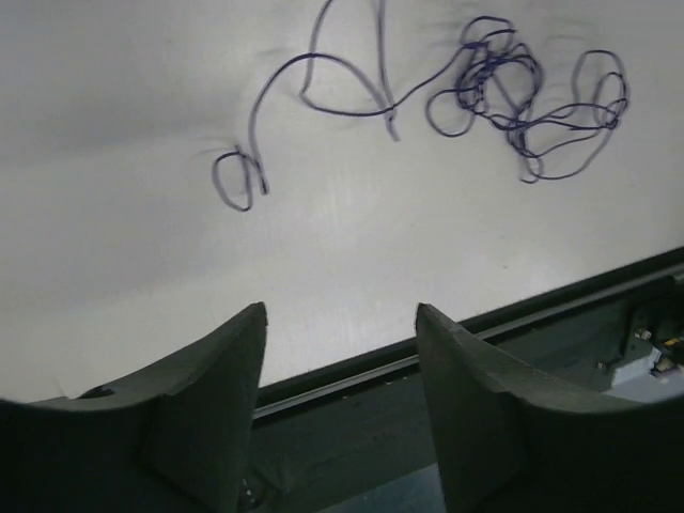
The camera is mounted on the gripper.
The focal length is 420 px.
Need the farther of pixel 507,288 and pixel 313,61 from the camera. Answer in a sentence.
In terms of distance to the camera, between pixel 507,288 and pixel 313,61 the larger belongs to pixel 507,288.
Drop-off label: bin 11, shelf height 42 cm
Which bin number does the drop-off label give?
The label gives bin 11.
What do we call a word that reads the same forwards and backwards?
It is called a palindrome.
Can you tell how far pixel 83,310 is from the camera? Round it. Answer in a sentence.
Looking through the camera, pixel 83,310 is about 0.25m away.
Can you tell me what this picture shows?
A dark purplish cord lies in loops and tangles on a pale surface, with two dark gripper fingers reaching in from the bottom of the view.
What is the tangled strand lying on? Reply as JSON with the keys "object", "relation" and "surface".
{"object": "tangled strand", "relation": "on", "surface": "pale flat surface"}
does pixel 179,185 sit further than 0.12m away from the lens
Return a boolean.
true
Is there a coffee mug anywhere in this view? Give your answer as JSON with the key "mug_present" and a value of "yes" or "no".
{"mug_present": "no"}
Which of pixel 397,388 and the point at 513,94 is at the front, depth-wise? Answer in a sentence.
Of the point at 513,94 and pixel 397,388, the one nearer the lens is the point at 513,94.
